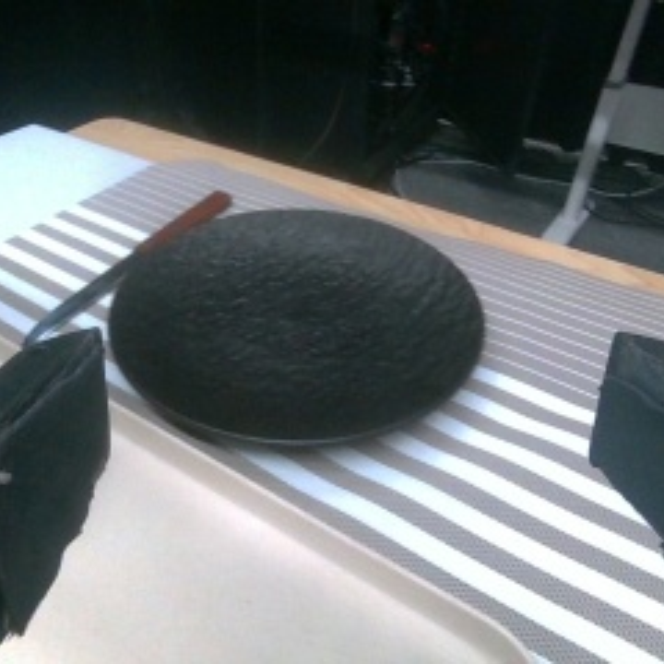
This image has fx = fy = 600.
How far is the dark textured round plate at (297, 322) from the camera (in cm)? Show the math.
Physical size ≈ 20.2 cm
Opposite edges: (109, 326), (482, 326)
Size in pixels = 482 − 109 = 373 px
Distance = focal length × physical size / size in pixels = 600 × 20.2 / 373 = 32.5 cm
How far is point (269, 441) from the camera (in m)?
0.263
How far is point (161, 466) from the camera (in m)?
0.276
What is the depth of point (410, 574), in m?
0.227
